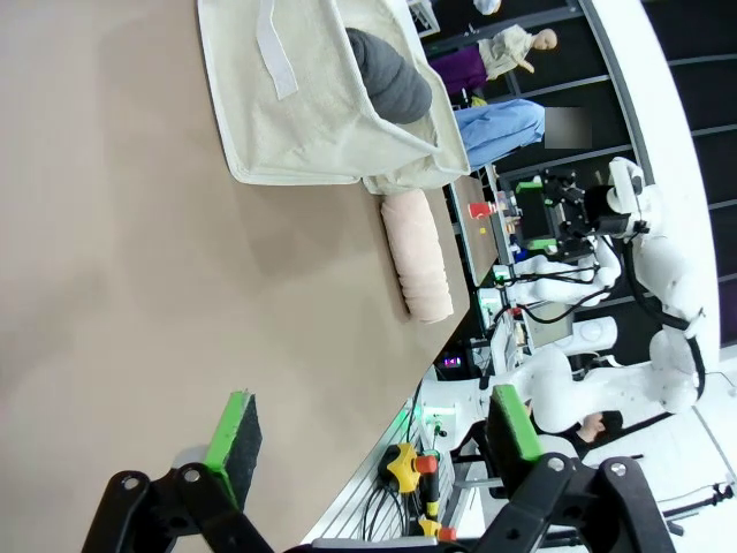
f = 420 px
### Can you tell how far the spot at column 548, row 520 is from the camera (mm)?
About 74 mm from the camera.

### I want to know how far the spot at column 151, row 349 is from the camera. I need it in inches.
9.5 in or so.

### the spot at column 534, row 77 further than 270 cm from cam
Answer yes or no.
yes

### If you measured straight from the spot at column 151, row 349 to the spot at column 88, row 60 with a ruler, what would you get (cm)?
Close to 20.6 cm.

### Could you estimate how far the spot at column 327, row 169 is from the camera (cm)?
About 40.1 cm from the camera.

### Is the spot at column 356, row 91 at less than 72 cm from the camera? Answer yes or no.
yes

